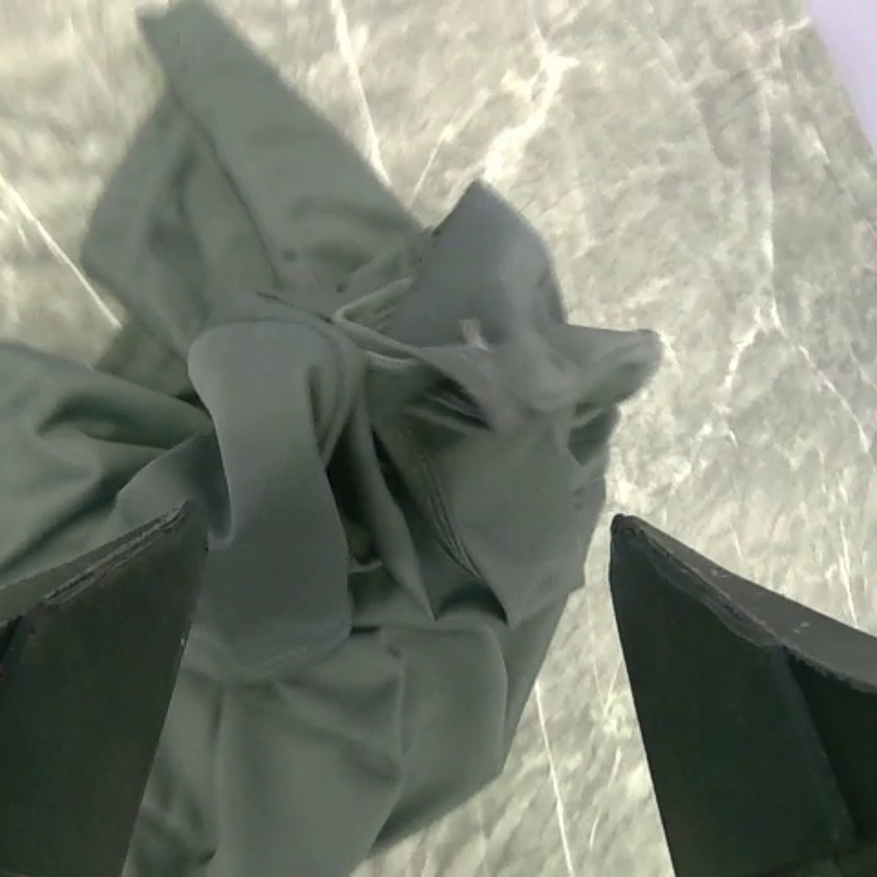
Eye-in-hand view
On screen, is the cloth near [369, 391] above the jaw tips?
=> Yes.
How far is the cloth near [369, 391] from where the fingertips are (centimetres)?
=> 5.1 centimeters.
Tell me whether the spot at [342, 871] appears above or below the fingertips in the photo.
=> Below.
